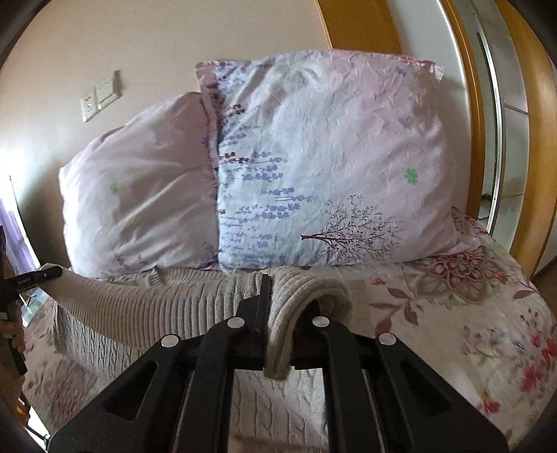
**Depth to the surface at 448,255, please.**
~26.0 cm

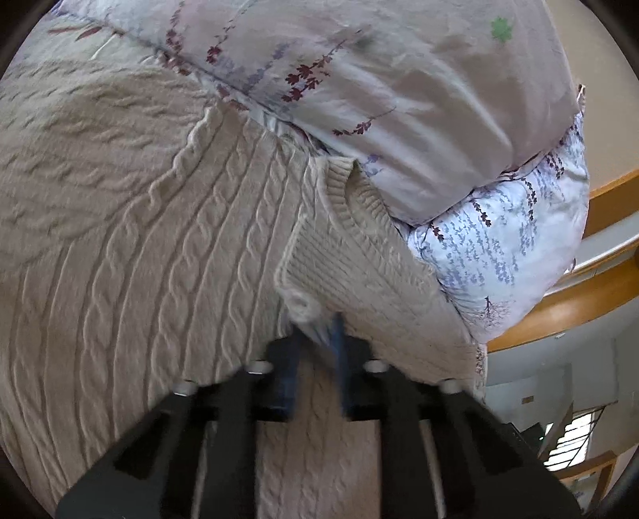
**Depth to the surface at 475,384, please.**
~39.6 cm

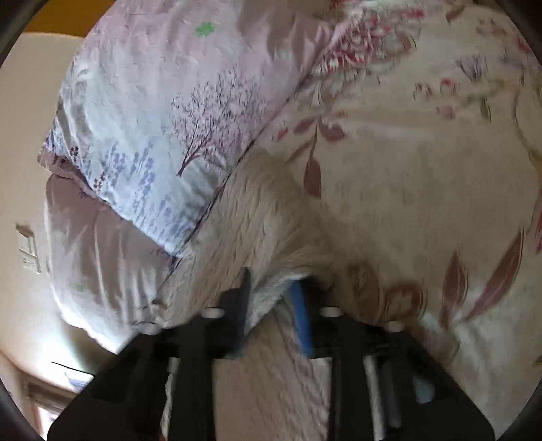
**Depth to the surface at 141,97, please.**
~17.7 cm

